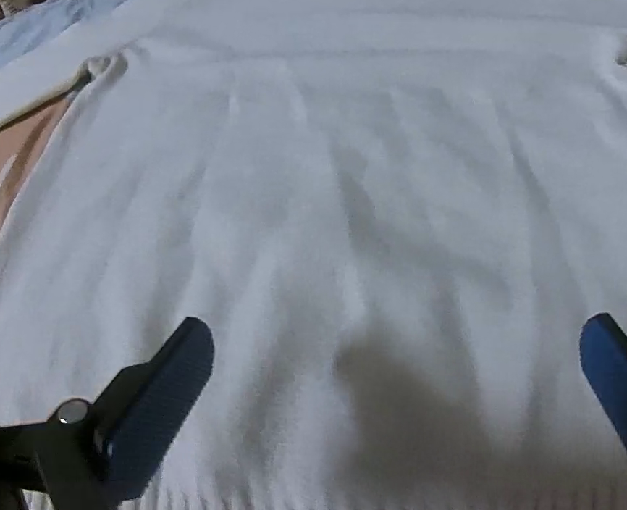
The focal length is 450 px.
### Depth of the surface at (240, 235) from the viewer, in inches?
About 7.5 in

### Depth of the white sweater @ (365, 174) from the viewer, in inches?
About 7.8 in

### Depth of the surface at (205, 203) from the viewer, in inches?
About 8.0 in

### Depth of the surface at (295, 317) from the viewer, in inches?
About 6.4 in

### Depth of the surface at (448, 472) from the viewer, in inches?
About 4.9 in

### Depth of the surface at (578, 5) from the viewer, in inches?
About 10.6 in

